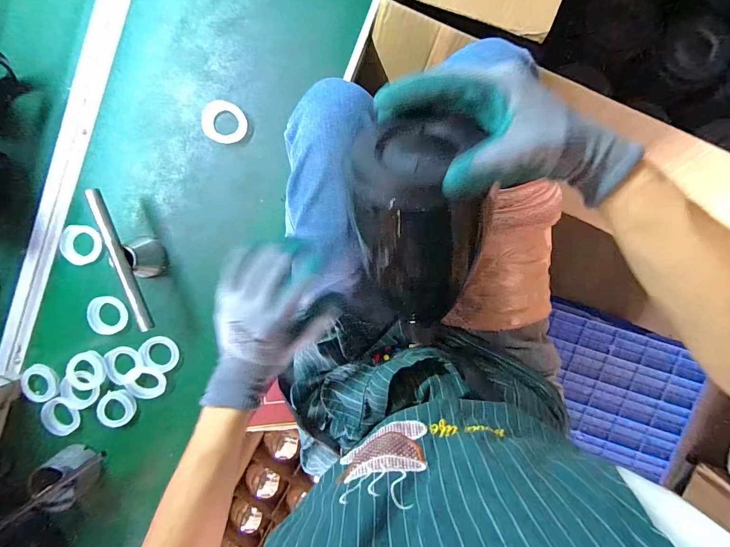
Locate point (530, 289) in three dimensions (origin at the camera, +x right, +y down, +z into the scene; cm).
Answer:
(19.5, 1.9, 44.2)

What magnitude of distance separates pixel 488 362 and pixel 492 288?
0.09 metres

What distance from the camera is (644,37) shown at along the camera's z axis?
61.7 centimetres

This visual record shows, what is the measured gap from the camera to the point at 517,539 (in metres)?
0.21

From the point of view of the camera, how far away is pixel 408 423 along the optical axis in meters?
0.34

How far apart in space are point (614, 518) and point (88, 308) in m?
0.66

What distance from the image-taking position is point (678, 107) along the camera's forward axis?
65.0cm

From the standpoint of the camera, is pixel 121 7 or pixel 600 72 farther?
pixel 600 72

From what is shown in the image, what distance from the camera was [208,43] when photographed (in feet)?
1.66

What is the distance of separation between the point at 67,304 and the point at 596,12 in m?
0.98

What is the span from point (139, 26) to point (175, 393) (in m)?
0.55

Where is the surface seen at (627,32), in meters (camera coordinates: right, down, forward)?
(0.437, -0.403, 0.619)

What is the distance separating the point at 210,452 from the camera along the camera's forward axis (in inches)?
14.24

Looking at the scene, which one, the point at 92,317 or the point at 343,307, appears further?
the point at 92,317

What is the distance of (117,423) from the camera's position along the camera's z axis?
573 mm

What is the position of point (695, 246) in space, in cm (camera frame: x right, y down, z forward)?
(23.1, -1.9, 26.5)

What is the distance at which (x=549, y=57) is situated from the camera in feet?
2.14

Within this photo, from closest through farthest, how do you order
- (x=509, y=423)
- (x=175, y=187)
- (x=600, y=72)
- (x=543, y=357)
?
(x=509, y=423)
(x=543, y=357)
(x=175, y=187)
(x=600, y=72)

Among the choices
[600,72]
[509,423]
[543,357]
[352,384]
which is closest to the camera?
[509,423]

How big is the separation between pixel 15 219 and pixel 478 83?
80.4 cm

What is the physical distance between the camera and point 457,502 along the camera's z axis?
0.25 m

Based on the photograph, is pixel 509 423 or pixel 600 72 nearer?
pixel 509 423

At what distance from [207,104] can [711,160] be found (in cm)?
66.5
